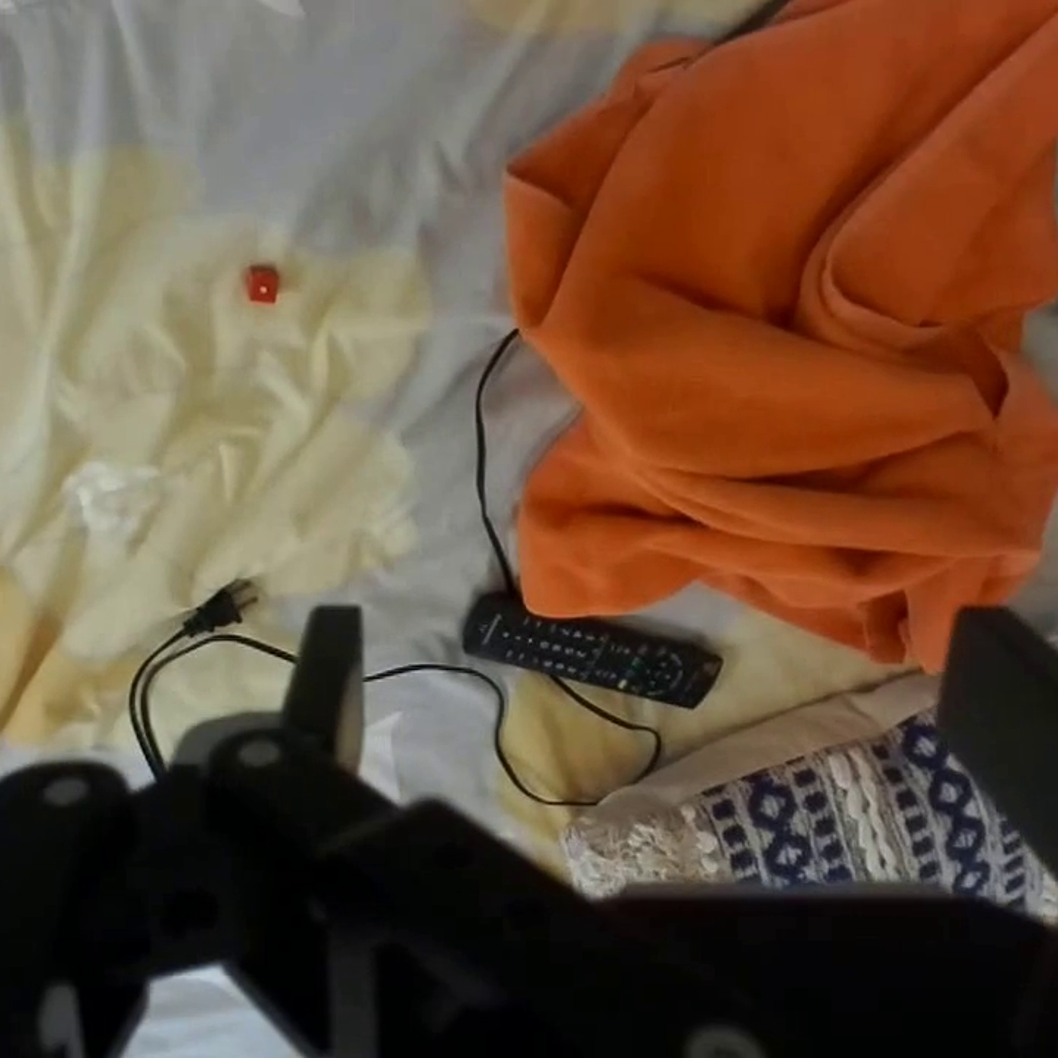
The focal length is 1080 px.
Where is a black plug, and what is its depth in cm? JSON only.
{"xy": [232, 600], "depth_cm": 71.4}
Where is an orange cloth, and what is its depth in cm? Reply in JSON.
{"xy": [788, 269], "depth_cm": 62.3}
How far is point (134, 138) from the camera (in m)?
0.56
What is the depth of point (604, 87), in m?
0.60
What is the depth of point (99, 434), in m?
0.63
